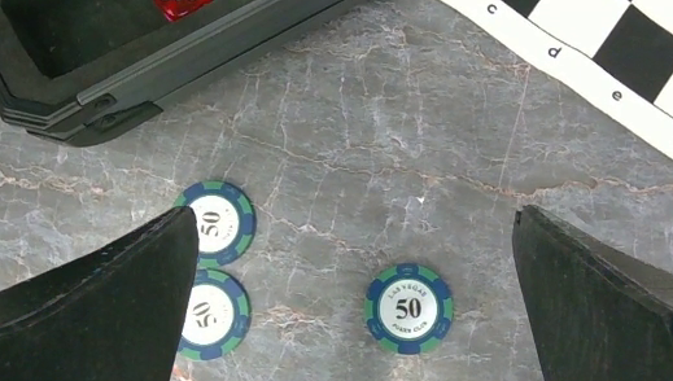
- Point to a loose chip, then give the depth in m. Write 'NOT_FOUND' for anything that's not in the picture.
- (409, 309), 0.26 metres
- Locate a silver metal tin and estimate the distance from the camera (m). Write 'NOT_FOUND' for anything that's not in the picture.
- NOT_FOUND
